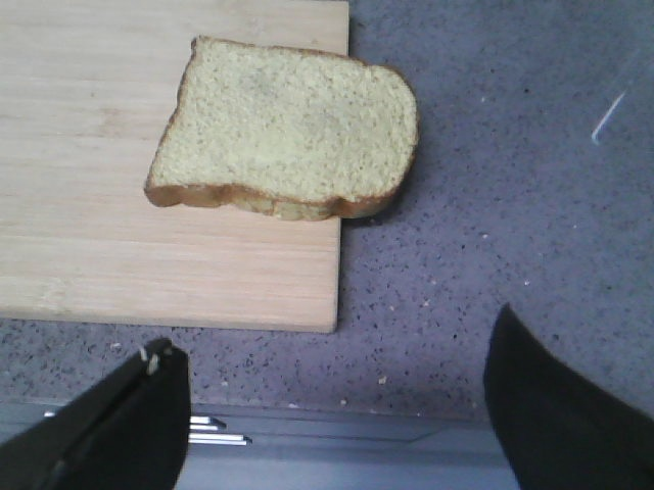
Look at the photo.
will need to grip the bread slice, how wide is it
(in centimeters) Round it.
about 14 centimetres

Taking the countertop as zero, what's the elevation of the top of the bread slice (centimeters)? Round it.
about 3 centimetres

